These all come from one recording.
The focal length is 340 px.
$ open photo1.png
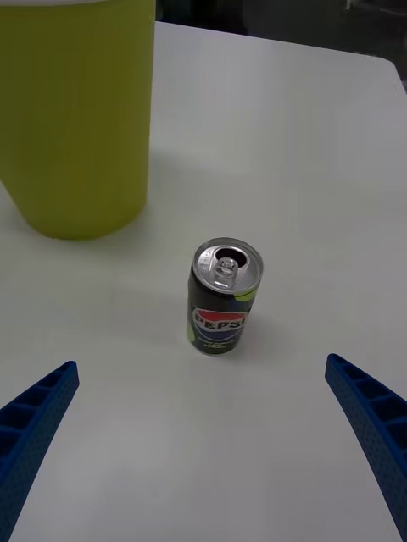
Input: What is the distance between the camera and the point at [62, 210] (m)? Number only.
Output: 0.341
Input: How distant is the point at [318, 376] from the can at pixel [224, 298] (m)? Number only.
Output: 0.134
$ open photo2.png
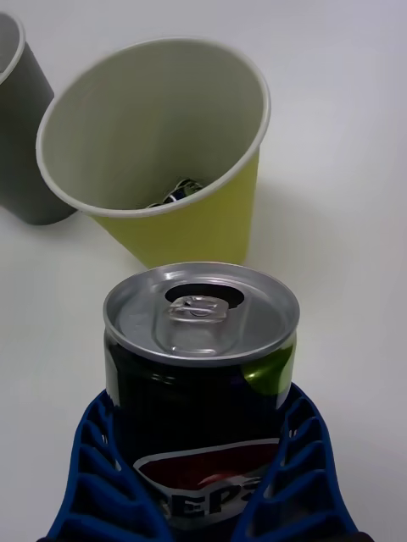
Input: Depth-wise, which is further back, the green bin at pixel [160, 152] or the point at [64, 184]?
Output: green bin at pixel [160, 152]
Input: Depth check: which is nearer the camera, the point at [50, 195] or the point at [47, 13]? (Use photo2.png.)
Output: point at [50, 195]
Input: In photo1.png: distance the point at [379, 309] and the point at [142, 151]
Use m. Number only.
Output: 0.301
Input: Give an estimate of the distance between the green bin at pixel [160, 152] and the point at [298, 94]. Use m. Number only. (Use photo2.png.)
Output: 0.292
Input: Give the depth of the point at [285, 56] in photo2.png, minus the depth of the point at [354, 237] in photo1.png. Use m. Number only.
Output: 0.190
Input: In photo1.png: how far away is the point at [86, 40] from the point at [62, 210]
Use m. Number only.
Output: 0.163
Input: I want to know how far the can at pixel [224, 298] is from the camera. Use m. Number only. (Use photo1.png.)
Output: 0.230
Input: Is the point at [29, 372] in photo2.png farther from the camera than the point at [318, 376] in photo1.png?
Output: Yep
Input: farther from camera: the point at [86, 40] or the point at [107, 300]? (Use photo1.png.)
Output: point at [107, 300]
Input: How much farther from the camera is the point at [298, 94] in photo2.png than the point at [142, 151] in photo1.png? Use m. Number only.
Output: 0.204
